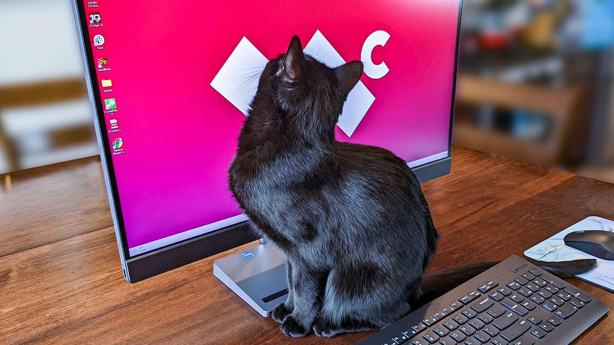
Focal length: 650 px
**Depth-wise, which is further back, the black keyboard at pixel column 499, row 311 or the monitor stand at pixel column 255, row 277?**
monitor stand

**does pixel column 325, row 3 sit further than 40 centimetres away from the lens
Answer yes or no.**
Yes.

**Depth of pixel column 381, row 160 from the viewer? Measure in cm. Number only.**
84.6

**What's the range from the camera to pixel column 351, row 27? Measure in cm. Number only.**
92.5

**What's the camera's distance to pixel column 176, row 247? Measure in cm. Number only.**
83.5

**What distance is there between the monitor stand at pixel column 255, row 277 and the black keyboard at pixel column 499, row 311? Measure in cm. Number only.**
33.2

